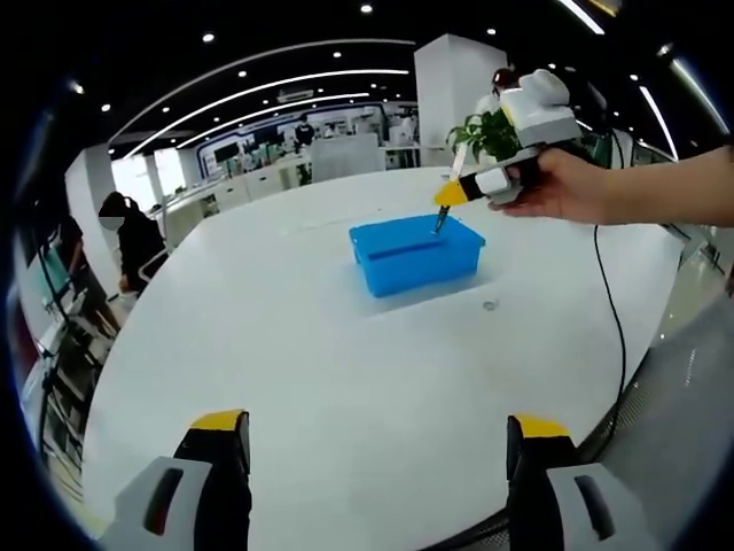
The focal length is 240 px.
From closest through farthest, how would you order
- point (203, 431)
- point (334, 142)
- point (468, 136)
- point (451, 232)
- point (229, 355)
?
point (203, 431) → point (229, 355) → point (451, 232) → point (468, 136) → point (334, 142)

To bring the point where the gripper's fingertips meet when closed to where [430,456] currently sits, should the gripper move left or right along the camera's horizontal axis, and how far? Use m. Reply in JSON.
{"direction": "right", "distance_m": 0.036}

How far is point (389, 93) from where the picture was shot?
3756 mm

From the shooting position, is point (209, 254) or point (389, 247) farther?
point (209, 254)

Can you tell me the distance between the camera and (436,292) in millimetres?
311

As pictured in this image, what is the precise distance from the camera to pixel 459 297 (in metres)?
0.298

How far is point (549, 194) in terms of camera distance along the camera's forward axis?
19.3cm

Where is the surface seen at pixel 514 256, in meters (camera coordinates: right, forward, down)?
(0.229, 0.367, -0.070)

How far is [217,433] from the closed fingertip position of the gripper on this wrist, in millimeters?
82

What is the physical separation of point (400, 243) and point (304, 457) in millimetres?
333

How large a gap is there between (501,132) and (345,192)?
0.537 metres

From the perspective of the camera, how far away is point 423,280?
0.312 metres

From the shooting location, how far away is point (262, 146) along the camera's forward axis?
12.635 ft

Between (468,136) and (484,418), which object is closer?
(484,418)

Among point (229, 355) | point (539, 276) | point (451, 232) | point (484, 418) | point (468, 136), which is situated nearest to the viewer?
point (484, 418)

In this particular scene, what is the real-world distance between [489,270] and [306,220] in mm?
446

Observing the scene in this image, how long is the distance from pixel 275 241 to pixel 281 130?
16.518 ft

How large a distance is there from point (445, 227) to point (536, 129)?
0.250 meters

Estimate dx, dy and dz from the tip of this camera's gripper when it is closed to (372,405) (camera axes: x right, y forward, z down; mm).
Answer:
(-11, 82, 36)

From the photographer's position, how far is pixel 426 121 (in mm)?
2682

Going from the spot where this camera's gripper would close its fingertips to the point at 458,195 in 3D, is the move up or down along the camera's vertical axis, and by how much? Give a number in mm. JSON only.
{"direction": "up", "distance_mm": 167}

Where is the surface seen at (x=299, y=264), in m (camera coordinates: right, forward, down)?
(-0.138, 0.400, -0.057)

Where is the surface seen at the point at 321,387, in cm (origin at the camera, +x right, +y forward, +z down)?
(-5.6, 21.5, 8.5)

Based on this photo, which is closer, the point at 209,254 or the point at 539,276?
the point at 539,276

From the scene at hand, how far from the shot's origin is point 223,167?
355.0 cm

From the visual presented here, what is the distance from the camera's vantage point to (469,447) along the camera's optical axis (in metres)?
0.158

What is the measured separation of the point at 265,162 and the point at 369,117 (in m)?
2.331
